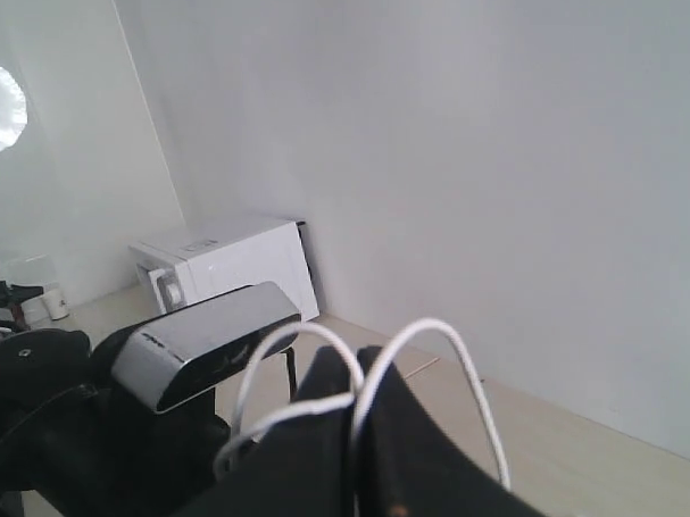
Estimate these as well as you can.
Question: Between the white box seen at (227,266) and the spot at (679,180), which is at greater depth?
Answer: the white box seen at (227,266)

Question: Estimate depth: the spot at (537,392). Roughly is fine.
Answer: 870 millimeters

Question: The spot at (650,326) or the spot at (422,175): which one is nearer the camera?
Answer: the spot at (650,326)

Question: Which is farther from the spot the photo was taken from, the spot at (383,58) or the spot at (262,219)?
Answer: the spot at (262,219)

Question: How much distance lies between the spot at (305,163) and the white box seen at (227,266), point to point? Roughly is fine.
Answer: 281 millimeters

